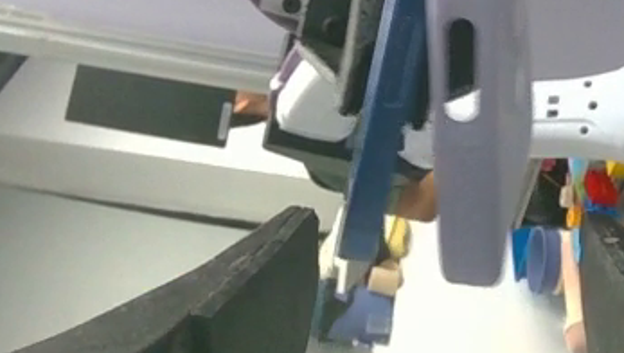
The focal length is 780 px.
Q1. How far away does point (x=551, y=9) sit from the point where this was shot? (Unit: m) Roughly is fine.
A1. Around 0.79 meters

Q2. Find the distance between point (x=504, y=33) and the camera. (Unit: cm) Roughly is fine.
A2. Around 13 centimeters

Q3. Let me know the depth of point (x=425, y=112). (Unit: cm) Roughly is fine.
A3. Around 15 centimeters

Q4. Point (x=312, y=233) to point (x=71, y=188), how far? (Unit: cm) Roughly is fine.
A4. Around 378 centimeters

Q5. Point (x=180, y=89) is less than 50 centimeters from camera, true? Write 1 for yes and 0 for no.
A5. 0

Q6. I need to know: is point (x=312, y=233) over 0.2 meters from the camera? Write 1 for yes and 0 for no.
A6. 0

